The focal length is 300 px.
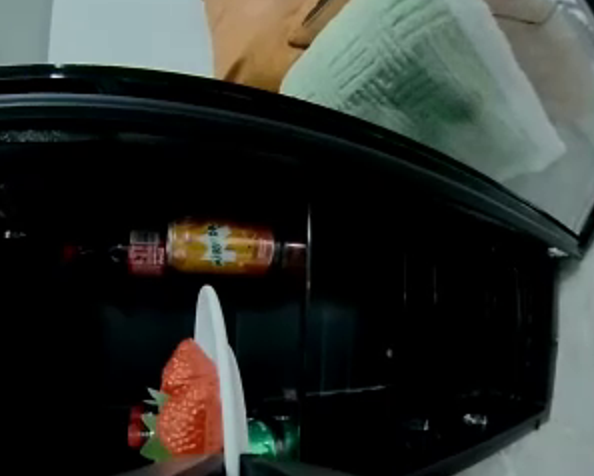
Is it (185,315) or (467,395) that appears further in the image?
(467,395)

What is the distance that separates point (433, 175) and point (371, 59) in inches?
8.11

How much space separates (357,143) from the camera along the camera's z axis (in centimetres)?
24.9

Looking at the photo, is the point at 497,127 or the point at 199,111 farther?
the point at 497,127

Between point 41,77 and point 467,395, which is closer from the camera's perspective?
point 41,77

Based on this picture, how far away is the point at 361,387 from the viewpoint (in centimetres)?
62.4

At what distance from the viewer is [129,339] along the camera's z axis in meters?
0.373

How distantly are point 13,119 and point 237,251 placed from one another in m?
0.224

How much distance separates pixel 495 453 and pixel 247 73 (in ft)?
2.649

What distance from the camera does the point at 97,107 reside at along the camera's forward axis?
0.163 meters

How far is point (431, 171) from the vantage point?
288 millimetres

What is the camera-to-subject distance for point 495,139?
0.445 meters

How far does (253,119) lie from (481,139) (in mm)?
400

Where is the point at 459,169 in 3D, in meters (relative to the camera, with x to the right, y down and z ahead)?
(0.167, -0.075, 0.312)

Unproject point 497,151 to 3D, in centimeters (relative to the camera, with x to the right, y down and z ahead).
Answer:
(31.6, -14.8, 46.2)

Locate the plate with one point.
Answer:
(229,383)

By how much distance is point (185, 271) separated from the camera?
300 millimetres

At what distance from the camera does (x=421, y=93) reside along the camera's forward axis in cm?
40.9
